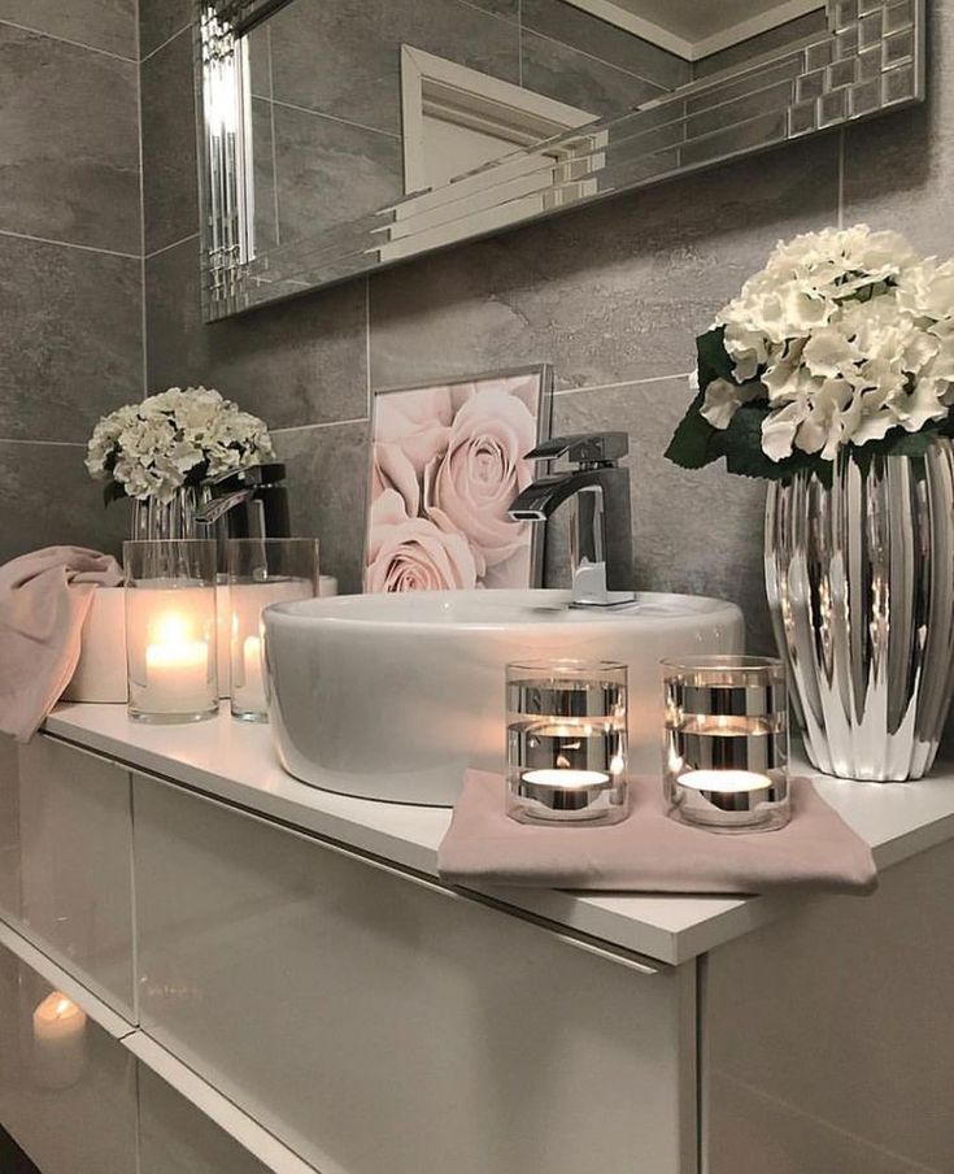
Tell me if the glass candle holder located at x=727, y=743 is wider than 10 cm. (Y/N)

N.

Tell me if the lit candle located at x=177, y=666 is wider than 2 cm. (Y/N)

Y.

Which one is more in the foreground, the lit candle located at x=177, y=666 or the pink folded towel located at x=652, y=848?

Looks like the pink folded towel.

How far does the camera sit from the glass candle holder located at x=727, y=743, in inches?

Depth: 40.2 in.

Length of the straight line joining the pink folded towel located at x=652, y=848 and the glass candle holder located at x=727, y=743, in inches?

My estimate is 3.5 in.

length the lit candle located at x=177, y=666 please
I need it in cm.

Best guess, 8.7 cm.

